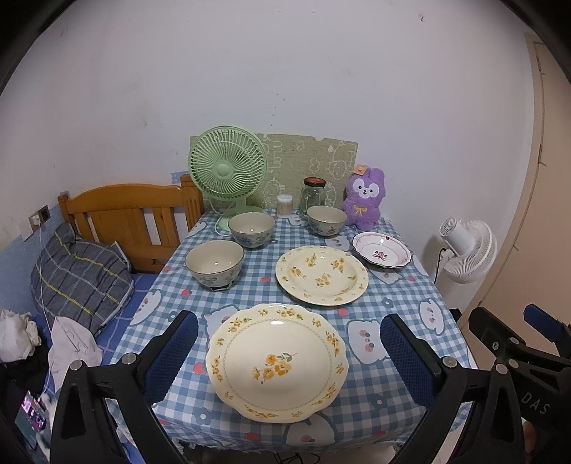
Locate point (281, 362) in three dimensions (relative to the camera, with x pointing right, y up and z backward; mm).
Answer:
(-10, -180, -318)

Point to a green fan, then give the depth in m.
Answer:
[227, 175], 0.521 m

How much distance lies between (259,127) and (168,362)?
2.410ft

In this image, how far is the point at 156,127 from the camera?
614mm

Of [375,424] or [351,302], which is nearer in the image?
[375,424]

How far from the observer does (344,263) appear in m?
0.520

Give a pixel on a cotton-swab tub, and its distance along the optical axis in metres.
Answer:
(283,206), 0.732 metres

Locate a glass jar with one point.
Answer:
(313, 194)

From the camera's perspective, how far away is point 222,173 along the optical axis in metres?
0.514

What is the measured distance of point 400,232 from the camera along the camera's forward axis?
0.865 meters

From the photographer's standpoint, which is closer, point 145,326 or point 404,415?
point 404,415

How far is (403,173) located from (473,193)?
0.431 metres

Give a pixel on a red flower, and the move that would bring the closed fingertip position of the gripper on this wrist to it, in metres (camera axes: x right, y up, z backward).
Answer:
[381,250], offset (0.275, 0.031, -0.477)

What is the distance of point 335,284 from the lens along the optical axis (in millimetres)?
480

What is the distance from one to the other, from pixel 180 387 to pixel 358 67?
943 millimetres

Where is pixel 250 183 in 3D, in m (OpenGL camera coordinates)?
(-0.099, 0.172, -0.553)

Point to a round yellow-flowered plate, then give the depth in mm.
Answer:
(321,275), 506 mm

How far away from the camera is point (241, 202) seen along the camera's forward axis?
681mm

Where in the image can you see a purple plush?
(363,200)

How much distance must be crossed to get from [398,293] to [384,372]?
21.5 centimetres

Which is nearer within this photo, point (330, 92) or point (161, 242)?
point (330, 92)

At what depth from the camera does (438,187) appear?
74.1cm

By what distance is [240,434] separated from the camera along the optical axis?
8.48 inches
